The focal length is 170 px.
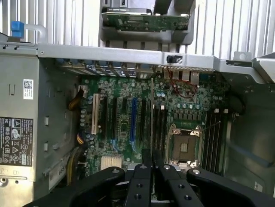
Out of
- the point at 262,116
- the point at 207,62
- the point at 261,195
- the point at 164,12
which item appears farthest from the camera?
the point at 164,12

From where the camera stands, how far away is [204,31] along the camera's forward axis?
38.0 centimetres

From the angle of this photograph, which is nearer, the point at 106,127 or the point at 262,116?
the point at 262,116

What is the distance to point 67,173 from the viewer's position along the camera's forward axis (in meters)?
0.294

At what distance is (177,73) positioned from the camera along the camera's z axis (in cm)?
34.7

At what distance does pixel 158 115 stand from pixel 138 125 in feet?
0.163

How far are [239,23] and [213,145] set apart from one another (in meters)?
0.280

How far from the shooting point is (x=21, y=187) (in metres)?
0.227

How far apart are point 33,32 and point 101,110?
0.764ft

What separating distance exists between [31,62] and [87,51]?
2.98 inches

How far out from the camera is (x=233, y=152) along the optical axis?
1.145 ft

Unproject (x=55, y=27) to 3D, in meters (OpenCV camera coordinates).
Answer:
(-0.181, -0.175, 0.374)

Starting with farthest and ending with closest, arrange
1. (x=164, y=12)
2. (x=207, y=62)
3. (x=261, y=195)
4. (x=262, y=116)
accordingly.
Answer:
(x=164, y=12)
(x=262, y=116)
(x=207, y=62)
(x=261, y=195)

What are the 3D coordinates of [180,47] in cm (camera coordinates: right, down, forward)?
(9.8, -13.0, 38.1)

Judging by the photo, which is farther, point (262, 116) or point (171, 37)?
point (171, 37)

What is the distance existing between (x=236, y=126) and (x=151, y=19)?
0.884 feet

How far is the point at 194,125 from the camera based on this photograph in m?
0.371

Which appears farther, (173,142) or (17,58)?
(173,142)

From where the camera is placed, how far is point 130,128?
37.1cm

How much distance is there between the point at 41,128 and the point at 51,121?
27 millimetres

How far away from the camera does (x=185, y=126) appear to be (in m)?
0.370

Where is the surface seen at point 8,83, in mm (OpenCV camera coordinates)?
(-167, -28, 216)

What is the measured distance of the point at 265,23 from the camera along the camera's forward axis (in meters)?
0.380
